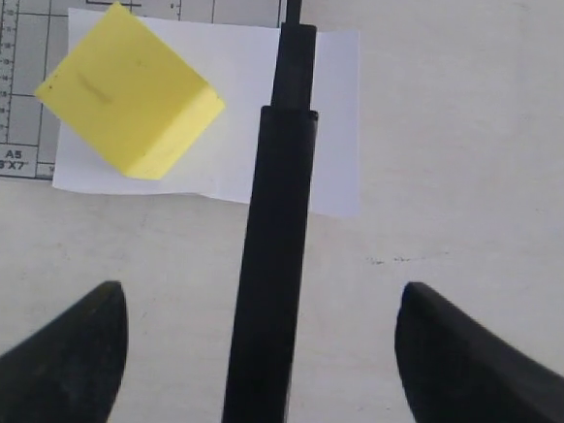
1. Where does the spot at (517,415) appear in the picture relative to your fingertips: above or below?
below
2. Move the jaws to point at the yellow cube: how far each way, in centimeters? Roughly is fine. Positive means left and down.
+6, -4
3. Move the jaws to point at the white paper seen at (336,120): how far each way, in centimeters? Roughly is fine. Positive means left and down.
-4, -1
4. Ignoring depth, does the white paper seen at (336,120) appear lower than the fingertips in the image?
no
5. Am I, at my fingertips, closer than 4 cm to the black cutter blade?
yes
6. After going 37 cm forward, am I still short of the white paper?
no
